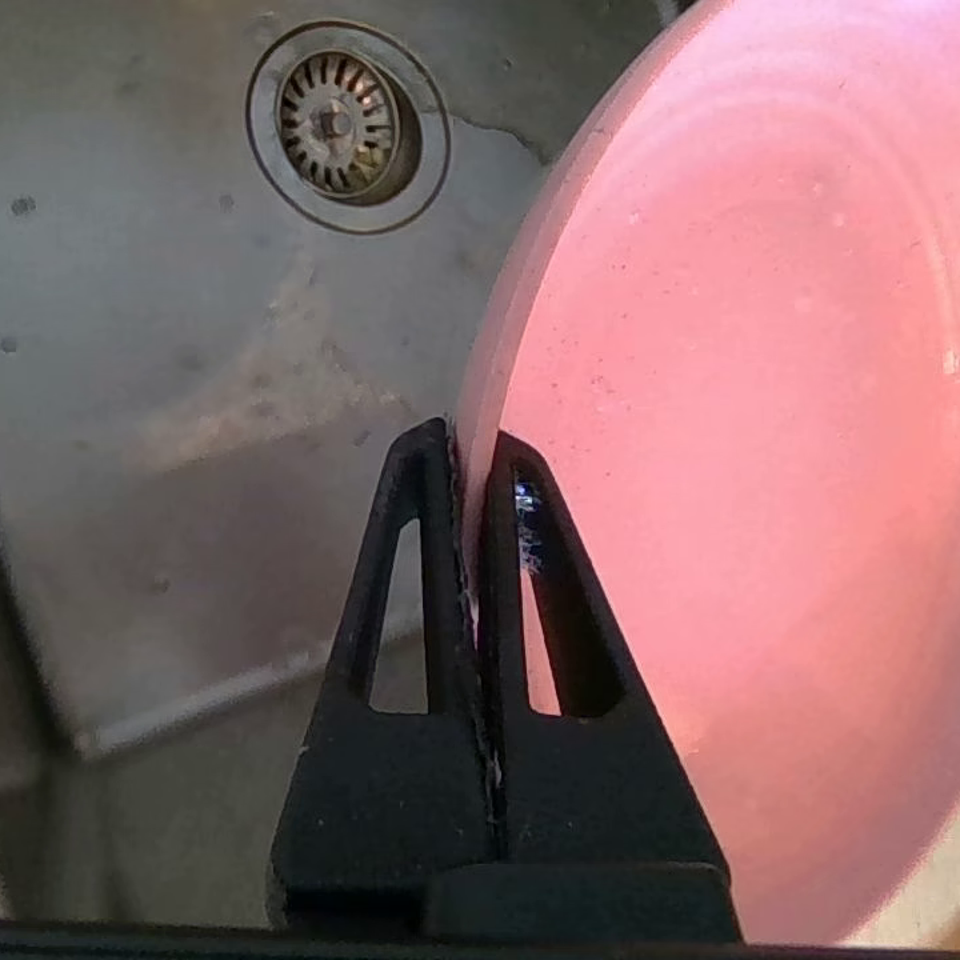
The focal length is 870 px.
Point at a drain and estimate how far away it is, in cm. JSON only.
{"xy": [347, 111], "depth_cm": 45.0}
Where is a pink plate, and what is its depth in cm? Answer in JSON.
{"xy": [786, 362], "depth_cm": 17.6}
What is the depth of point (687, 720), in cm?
18.0
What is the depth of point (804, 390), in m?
0.18
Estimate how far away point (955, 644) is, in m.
0.20
